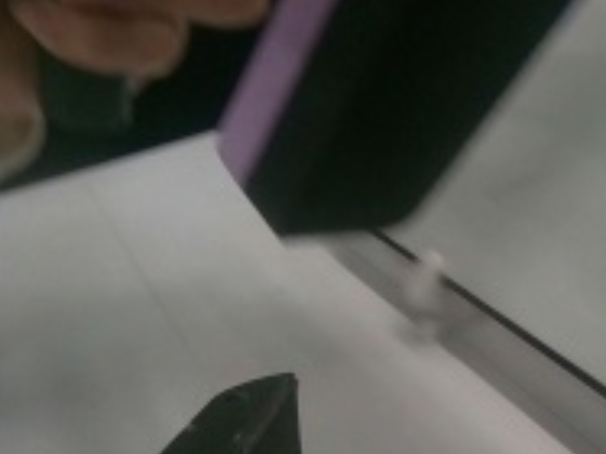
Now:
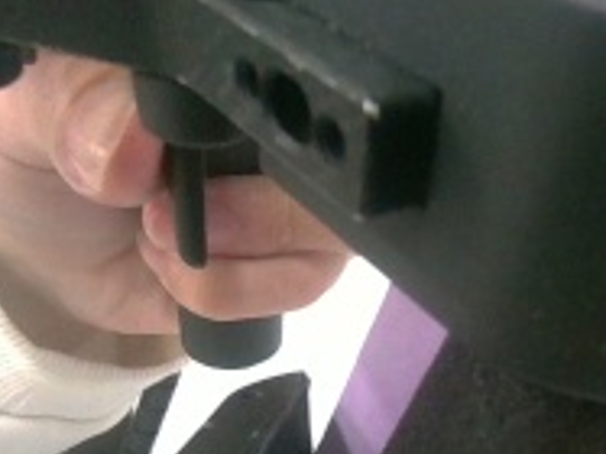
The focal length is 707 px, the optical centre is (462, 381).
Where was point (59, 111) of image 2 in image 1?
out of view
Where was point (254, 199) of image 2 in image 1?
out of view
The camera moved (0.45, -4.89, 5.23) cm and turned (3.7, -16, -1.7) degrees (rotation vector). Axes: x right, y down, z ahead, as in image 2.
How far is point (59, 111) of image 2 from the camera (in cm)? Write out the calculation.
Match in image 1: out of view, so can't triangulate
Estimated depth ≈ 9.8 cm
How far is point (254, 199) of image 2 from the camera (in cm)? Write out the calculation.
Match in image 1: out of view, so can't triangulate
Estimated depth ≈ 12.0 cm
